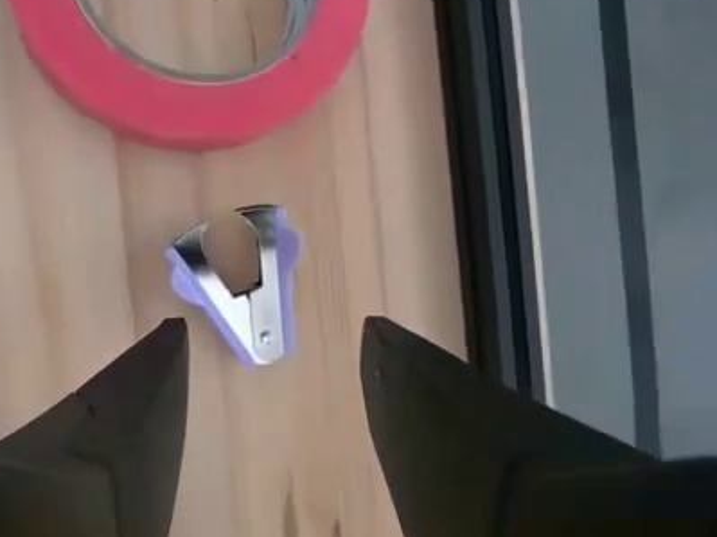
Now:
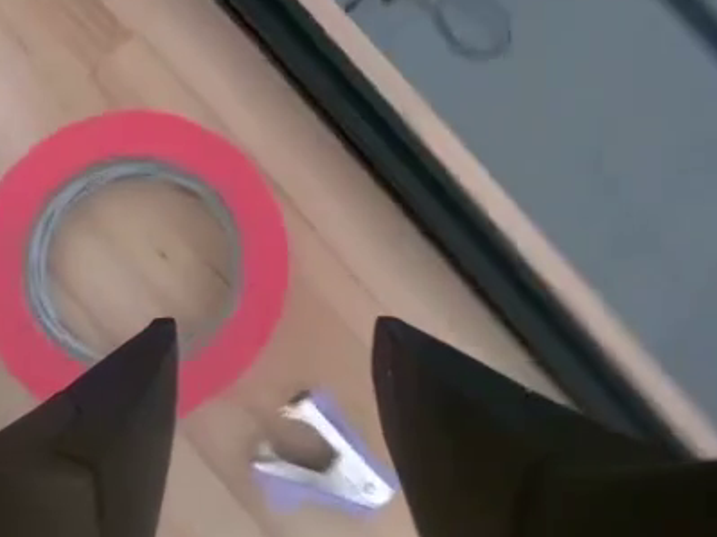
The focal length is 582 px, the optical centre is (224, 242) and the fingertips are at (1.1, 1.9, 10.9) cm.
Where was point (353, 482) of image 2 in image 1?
[254, 320]
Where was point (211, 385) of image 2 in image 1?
[179, 135]
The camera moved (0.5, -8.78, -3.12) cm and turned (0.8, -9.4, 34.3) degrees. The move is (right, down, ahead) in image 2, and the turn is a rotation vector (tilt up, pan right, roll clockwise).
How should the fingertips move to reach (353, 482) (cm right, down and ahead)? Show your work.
In image 1: (254, 320)
Lens distortion: small
Corrected for the turn = (254, 320) rotated by (-0.8, 9.4, -34.3) degrees = (389, 270)
Parallax in y = 270 − 482 = -212 px
Pixels from centre = 270 − 242 = 28 px
Depth = (focal length × move down − pixels from centre × move ahead) / parallax = (582 × (-8.78) − 28 × (-3.12)) / (-212) = (-5109.96 − (-87.36)) / (-212) = -5022.6 / (-212) = 23.7 cm
Right of the camera = (x − centre x) × depth / focal length = (353 − 224) × 23.7 / 582 = 5.3 cm
Down from the camera = (y − centre y) × depth / focal length = (482 − 242) × 23.7 / 582 = 9.8 cm
Offset = (right, down, depth) − fingertips = (5.3, 9.8, 23.7) − (1.1, 1.9, 10.9) = (4.2, 7.9, 12.8) cm
Between the fingers? no
